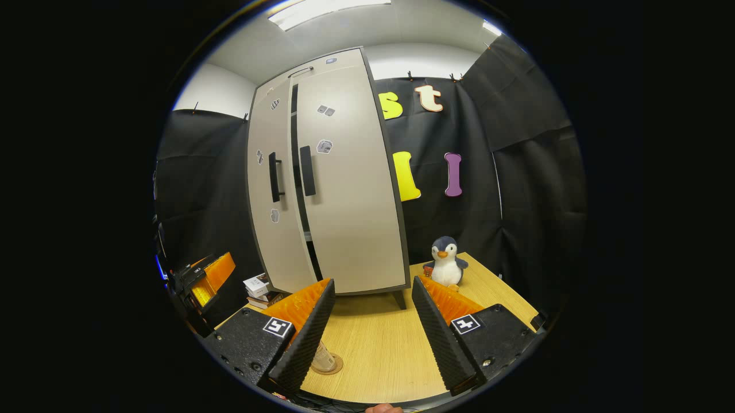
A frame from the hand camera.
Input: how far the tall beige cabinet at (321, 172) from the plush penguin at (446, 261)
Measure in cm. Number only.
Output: 50.6
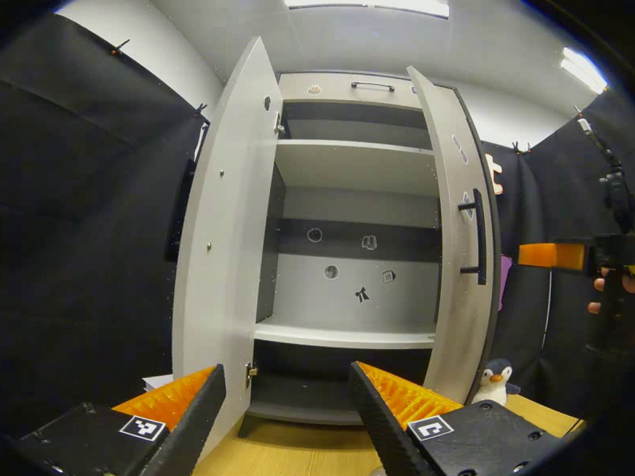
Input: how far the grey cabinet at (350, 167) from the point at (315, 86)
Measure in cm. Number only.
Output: 26.3
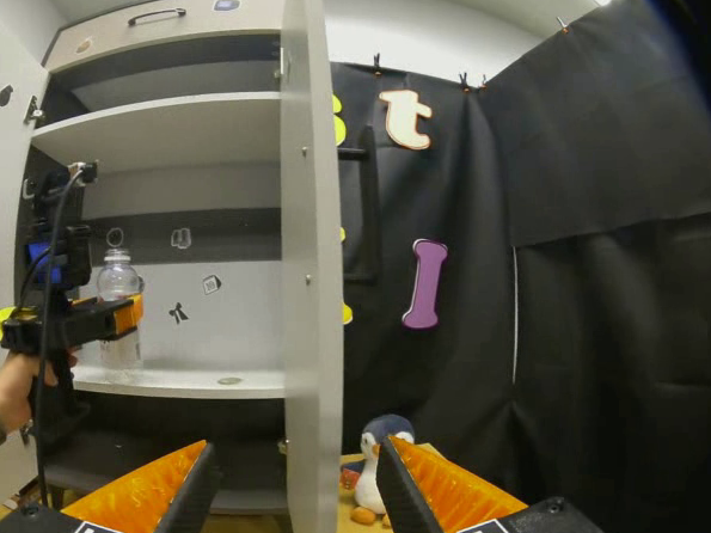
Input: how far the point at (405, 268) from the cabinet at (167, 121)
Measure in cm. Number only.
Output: 75.2
